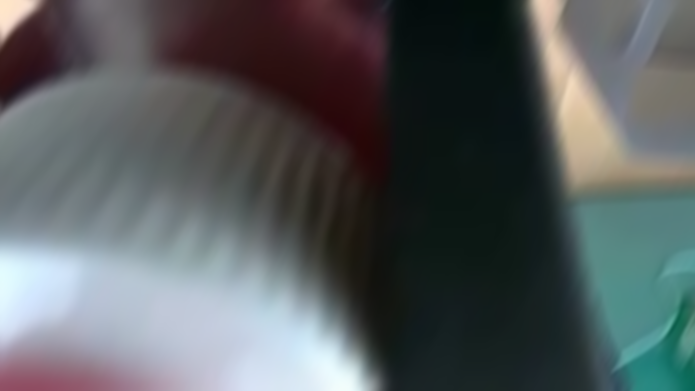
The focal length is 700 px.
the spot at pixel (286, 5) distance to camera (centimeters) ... 5
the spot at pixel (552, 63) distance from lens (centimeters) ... 35
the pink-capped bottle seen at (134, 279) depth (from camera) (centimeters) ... 3
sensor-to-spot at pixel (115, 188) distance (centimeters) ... 4
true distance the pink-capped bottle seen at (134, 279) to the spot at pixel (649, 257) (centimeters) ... 36
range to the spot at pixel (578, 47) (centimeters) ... 31
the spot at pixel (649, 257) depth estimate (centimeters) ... 35
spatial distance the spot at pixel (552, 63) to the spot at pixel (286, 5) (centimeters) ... 32
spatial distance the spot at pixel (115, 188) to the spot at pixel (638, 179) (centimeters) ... 42
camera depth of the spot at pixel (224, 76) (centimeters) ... 5
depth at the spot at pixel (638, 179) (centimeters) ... 41
